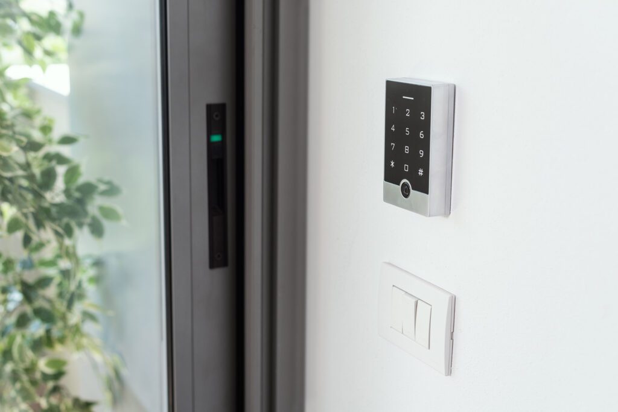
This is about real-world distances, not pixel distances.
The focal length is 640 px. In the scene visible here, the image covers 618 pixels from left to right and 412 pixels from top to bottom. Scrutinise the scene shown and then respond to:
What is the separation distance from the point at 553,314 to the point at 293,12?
56 centimetres

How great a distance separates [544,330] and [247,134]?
532 millimetres

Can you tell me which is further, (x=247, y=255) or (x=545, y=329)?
(x=247, y=255)

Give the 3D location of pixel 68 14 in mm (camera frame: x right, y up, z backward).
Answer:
(-336, 268, -891)

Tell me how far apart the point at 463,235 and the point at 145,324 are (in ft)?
1.93

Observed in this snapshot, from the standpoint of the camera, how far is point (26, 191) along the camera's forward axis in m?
0.92

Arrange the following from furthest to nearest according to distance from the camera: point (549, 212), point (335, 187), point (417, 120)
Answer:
point (335, 187)
point (417, 120)
point (549, 212)

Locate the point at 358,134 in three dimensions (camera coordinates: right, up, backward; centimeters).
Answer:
(6, 9, -80)

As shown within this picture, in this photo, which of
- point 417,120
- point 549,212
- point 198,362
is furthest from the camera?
point 198,362

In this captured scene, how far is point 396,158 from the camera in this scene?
0.70 meters

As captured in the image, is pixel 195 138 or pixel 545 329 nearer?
pixel 545 329

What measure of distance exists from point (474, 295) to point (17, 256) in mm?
655

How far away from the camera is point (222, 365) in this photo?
1.05 metres

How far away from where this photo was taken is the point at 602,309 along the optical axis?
1.66 feet

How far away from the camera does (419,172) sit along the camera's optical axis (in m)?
0.66

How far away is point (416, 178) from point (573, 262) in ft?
0.63

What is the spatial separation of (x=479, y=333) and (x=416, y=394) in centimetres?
15

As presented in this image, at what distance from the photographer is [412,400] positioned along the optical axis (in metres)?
0.75

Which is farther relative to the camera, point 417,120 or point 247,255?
point 247,255

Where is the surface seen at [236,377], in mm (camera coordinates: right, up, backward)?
(-121, -287, -1064)

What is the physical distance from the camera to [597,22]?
0.49 m

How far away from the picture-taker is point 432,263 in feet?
2.27

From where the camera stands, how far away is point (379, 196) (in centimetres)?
77
